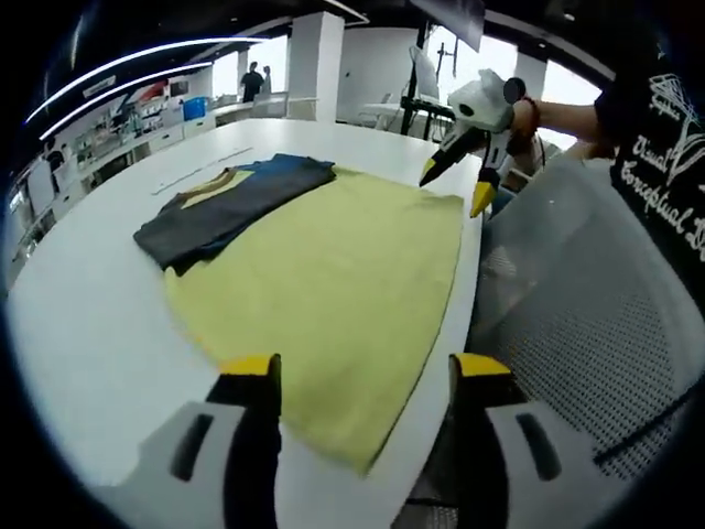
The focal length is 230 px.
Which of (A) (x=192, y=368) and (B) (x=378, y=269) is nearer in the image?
(A) (x=192, y=368)

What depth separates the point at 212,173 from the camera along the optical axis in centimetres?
39.2

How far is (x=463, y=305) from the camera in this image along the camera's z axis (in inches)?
7.83

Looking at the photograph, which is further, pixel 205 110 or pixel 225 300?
pixel 205 110

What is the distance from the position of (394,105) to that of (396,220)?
2.795 m

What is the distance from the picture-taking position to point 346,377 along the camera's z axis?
0.467 ft

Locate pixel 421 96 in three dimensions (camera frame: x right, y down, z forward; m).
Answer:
(0.234, -0.651, 0.742)

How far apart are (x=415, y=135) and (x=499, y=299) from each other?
8.109 feet

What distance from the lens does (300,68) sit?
322.3 centimetres

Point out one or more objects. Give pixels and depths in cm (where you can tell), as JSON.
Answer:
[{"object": "grey mesh chair", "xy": [584, 309]}, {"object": "white table", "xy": [99, 320]}, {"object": "pale yellow garment", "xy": [331, 276], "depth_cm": 21.1}]

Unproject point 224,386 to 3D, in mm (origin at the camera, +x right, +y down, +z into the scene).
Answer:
(-57, 52, 73)

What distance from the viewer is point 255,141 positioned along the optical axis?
0.584m

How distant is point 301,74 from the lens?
3.296 metres

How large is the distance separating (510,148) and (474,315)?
23.0 centimetres

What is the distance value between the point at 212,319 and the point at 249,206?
0.577 ft

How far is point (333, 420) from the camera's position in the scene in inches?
4.67

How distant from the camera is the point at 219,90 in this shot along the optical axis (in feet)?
13.752

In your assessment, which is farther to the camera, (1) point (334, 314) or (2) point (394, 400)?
(1) point (334, 314)
